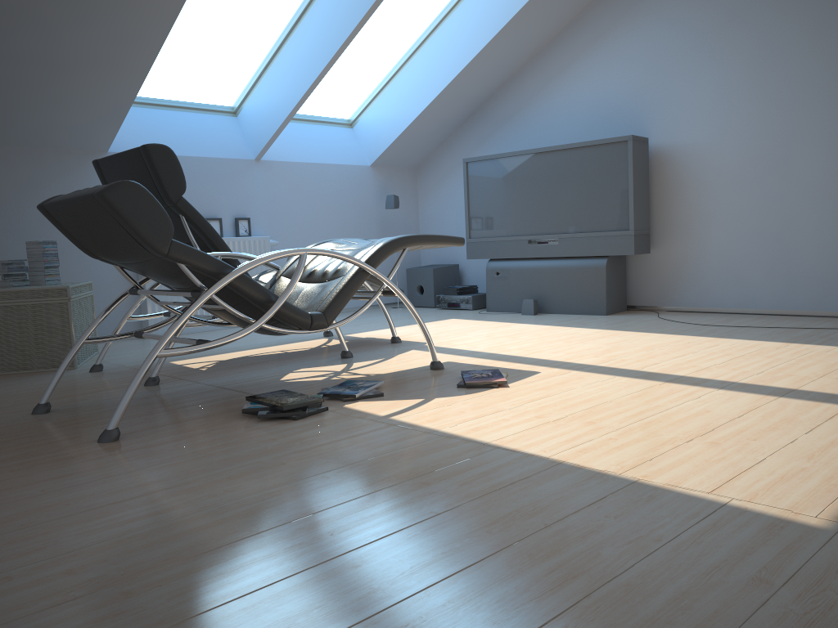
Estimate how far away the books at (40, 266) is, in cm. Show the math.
Edges: (42, 240), (42, 285)
True span ≈ 29.7 cm
Span in pixels = 285 − 240 = 45 px
Focal length ≈ 730 px
Distance from the camera = focal length × true span / span in pixels = 730 × 29.7 / 45 = 481.8 cm
